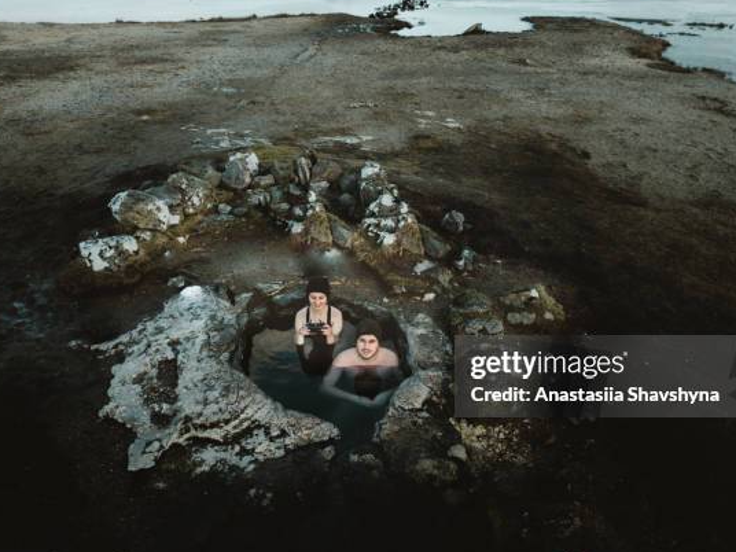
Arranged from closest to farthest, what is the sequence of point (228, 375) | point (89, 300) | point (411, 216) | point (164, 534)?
point (164, 534), point (228, 375), point (89, 300), point (411, 216)

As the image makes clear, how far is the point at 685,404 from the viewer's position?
4.92 meters

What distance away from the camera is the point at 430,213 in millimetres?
7741

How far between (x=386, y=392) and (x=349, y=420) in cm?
51

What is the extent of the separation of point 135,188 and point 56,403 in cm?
422

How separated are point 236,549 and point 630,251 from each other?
6029mm

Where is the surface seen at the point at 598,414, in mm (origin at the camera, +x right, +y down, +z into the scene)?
(2070, 1241, 4798)

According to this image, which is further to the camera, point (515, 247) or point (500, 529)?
point (515, 247)

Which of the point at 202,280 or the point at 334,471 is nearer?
the point at 334,471

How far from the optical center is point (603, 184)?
29.7 ft

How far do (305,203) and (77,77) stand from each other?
961 cm

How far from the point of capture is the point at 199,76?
1406cm

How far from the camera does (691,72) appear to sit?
53.7ft

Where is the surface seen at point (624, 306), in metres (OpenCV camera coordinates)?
(2.95, 0.36, 6.12)

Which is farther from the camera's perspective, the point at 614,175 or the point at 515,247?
the point at 614,175

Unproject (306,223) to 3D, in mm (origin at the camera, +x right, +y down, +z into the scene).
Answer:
(-783, -680, 6910)

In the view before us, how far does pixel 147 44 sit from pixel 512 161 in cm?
1356

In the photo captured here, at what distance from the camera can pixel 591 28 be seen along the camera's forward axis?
22326mm

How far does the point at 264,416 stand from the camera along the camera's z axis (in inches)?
181

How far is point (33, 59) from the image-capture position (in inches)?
597

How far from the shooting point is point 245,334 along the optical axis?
224 inches

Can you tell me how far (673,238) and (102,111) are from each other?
10.9 metres

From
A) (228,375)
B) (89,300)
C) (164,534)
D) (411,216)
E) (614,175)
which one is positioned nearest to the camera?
(164,534)
